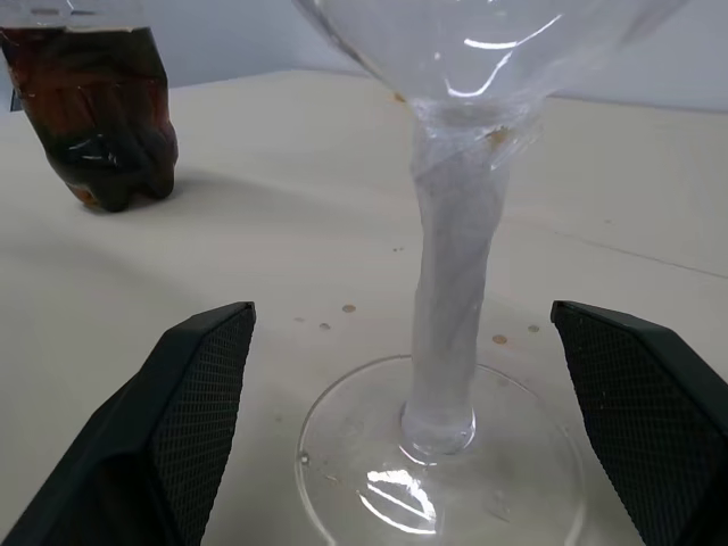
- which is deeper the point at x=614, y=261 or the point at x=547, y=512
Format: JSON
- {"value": "point at x=614, y=261"}
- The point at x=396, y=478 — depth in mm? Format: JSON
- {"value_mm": 114}
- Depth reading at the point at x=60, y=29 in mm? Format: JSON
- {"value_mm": 226}
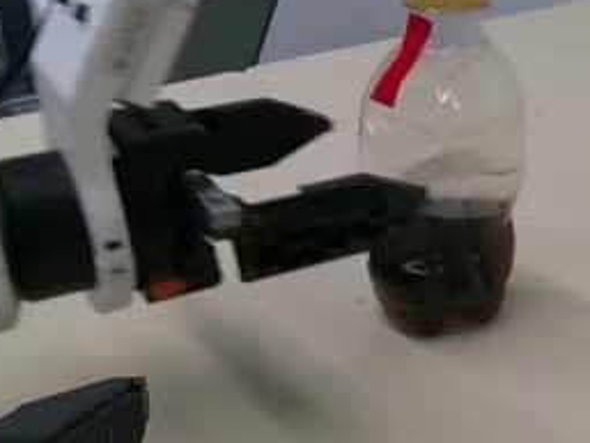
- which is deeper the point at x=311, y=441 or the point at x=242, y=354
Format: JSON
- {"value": "point at x=242, y=354"}
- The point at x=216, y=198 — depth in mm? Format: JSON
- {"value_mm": 316}
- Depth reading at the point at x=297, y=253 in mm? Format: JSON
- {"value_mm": 321}
